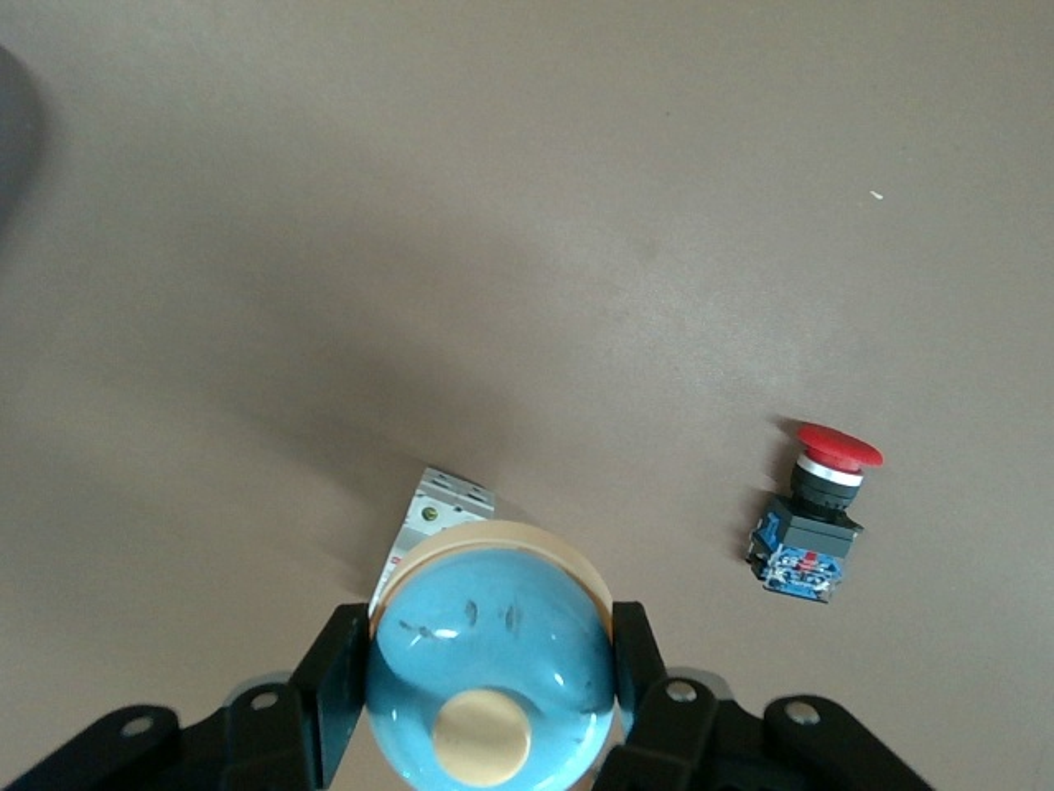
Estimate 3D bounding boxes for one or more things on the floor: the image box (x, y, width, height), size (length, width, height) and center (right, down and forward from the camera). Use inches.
- red emergency stop button: [797, 424, 86, 51], [1.3, 0.6, 1.2], [5.6, 0.9, 11.7] in

